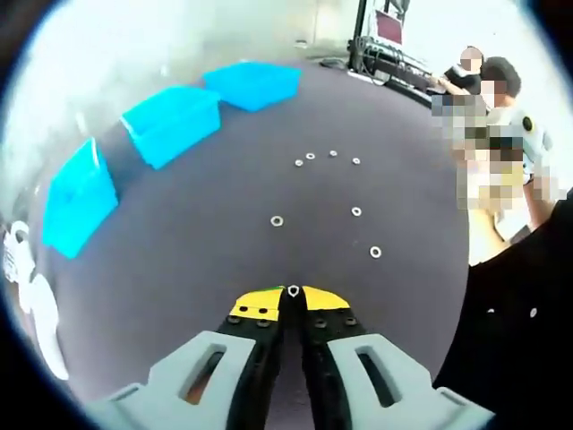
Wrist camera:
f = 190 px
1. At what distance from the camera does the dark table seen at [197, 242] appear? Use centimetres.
14.0
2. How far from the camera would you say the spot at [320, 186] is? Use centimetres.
18.4
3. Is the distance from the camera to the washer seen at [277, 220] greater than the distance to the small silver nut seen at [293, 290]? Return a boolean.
true
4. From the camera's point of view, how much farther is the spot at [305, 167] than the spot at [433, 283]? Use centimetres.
7.2
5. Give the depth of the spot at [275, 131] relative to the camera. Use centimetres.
23.9
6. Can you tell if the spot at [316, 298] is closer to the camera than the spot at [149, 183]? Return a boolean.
true
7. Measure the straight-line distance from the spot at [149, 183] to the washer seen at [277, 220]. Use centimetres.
15.8
